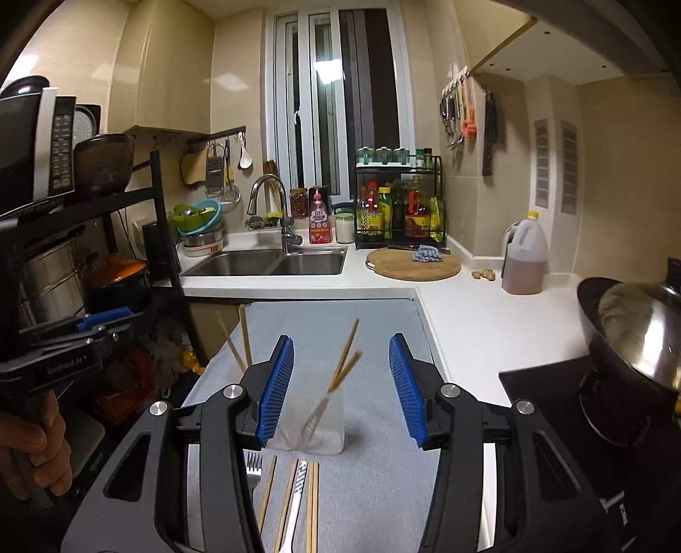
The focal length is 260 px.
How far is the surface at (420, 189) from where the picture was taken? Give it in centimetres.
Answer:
around 109.6 centimetres
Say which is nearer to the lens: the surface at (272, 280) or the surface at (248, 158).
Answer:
the surface at (272, 280)
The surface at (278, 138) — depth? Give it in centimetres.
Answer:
around 126.9 centimetres
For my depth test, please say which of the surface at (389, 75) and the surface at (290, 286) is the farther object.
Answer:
the surface at (389, 75)
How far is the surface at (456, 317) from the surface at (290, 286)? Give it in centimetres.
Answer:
around 49.7 centimetres
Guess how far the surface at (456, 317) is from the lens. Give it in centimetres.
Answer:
around 58.5 centimetres
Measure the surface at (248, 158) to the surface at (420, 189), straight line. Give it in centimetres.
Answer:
around 86.8 centimetres
